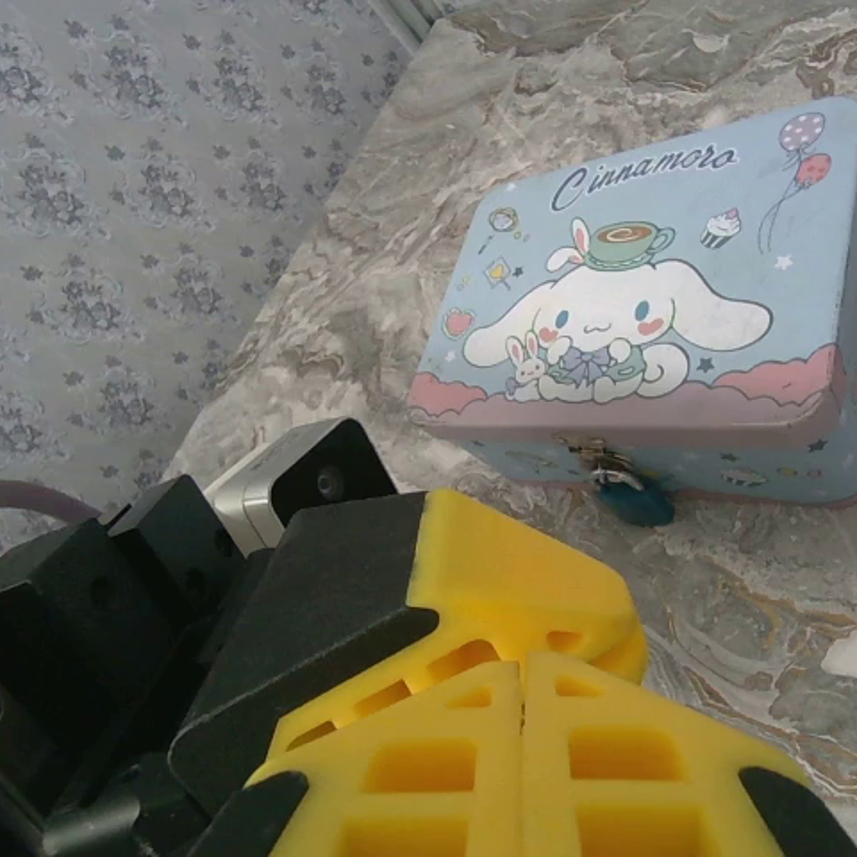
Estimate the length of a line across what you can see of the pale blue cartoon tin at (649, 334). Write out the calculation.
Real span ≈ 13.3 cm
Endpoints: (639, 473), (665, 142)
Span in the image = √((665 − 639)² + (473 − 142)²) = 332 px
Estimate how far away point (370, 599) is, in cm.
10.2
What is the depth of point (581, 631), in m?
0.108
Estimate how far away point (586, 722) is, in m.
0.073
